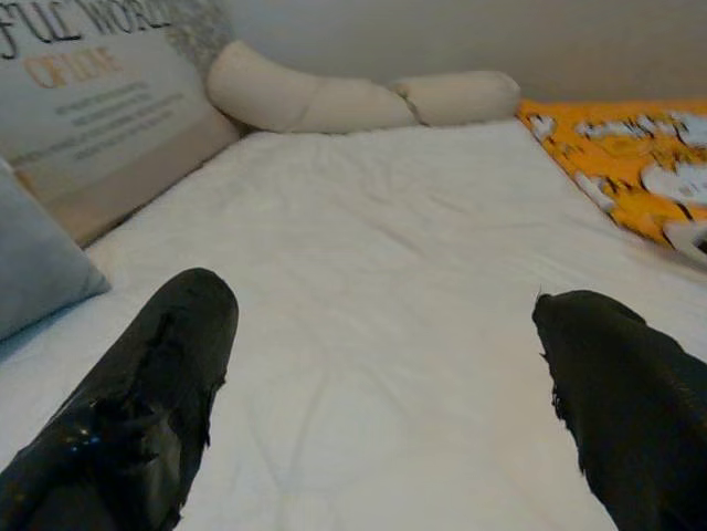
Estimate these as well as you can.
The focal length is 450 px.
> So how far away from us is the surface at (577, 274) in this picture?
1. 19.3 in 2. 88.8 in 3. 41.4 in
1
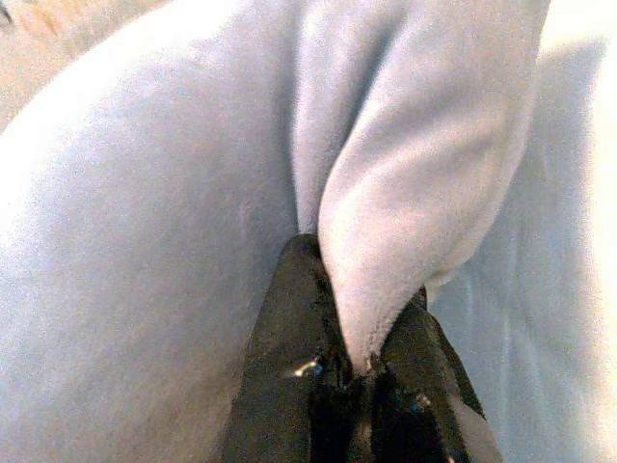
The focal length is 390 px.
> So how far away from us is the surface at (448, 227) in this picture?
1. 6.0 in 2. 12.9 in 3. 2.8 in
3
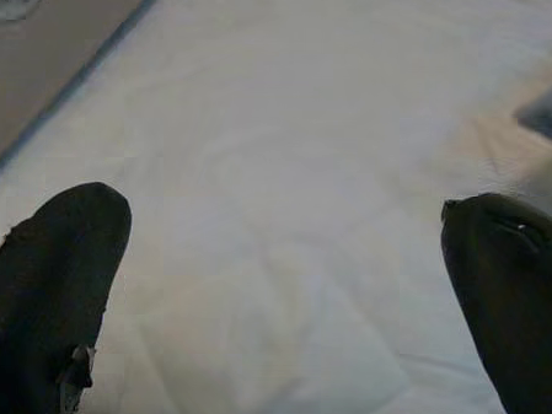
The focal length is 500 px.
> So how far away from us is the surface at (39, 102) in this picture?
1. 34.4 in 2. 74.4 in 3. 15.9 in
3
